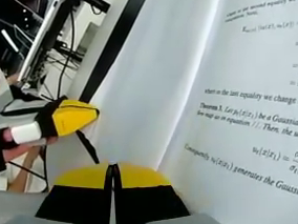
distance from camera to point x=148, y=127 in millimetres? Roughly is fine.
143
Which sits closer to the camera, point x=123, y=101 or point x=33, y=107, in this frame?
point x=123, y=101
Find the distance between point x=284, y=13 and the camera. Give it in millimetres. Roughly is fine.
76
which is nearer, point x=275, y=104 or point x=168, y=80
point x=275, y=104
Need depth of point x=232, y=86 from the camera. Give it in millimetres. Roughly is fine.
94
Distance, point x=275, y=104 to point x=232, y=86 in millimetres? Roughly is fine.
26
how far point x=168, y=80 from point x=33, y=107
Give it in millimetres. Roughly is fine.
189
